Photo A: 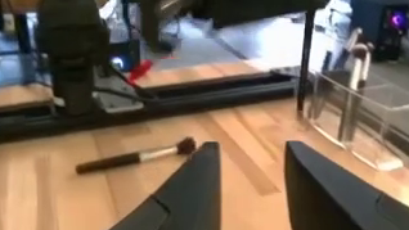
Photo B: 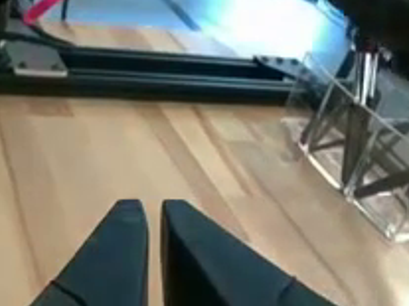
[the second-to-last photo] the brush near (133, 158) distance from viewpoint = 48.1 cm
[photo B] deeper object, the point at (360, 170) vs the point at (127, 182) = The point at (360, 170)
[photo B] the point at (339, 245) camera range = 51.3 cm
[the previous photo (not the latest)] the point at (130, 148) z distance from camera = 51.4 cm
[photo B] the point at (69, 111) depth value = 56.5 cm
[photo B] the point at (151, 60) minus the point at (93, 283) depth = 58.3 cm
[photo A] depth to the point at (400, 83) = 289.6 cm
